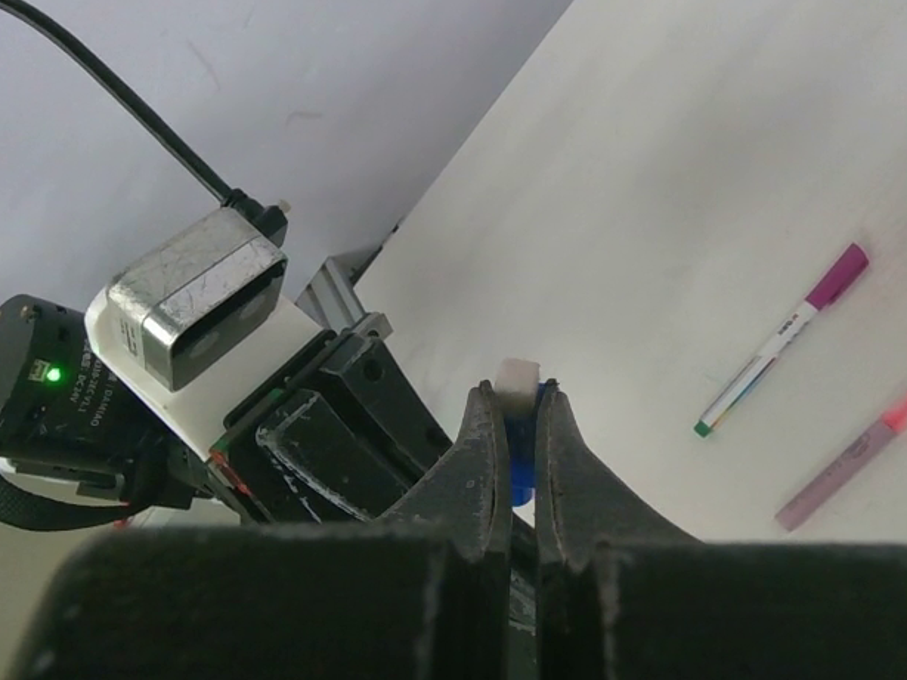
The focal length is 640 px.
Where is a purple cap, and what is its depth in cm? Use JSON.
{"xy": [851, 263], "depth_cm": 35.9}
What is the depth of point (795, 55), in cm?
43.5
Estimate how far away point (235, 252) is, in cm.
17.8
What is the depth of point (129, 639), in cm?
3.0
